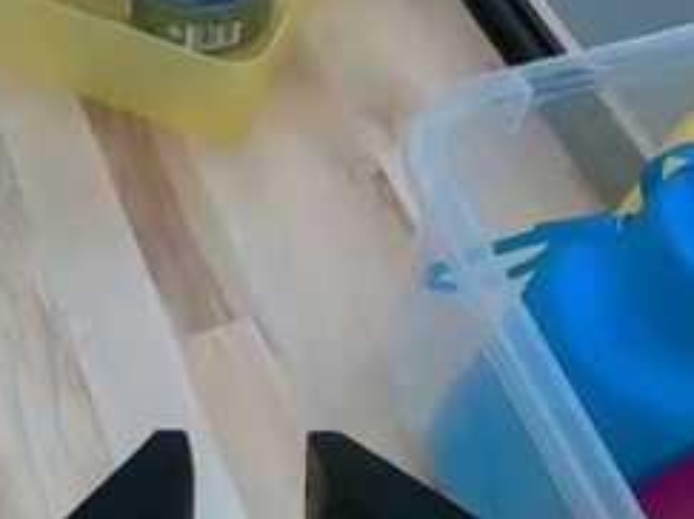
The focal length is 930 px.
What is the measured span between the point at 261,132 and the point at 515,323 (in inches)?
9.51

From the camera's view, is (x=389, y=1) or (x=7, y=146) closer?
(x=7, y=146)

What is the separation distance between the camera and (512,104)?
1.064 ft

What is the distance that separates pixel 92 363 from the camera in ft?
1.31

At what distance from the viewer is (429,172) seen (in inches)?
11.74

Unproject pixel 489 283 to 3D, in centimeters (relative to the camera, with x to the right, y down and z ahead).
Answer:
(3.9, 0.7, 28.2)

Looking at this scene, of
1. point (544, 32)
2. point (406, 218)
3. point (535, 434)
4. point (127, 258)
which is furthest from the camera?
point (544, 32)

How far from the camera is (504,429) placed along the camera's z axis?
1.106ft

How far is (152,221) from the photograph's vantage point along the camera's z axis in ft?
1.46

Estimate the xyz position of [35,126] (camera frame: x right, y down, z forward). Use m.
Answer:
(-0.159, -0.069, 0.461)

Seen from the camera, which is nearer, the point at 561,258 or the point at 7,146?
the point at 561,258

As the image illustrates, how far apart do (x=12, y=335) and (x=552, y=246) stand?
23.2cm

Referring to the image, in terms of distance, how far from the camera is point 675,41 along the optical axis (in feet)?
1.14

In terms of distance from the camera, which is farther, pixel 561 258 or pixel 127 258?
pixel 127 258

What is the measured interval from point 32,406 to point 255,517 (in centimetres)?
10.7

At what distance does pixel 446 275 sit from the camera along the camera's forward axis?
1.204ft

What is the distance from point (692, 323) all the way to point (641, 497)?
0.13 m

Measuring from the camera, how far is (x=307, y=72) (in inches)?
20.20

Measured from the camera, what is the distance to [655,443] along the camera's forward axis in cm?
30.0

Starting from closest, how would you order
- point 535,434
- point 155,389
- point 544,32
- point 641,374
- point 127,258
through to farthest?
point 535,434
point 641,374
point 155,389
point 127,258
point 544,32

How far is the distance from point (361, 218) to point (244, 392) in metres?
0.11

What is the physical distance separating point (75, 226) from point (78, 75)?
8.2cm

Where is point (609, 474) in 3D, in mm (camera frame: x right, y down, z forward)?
(66, 56, 254)
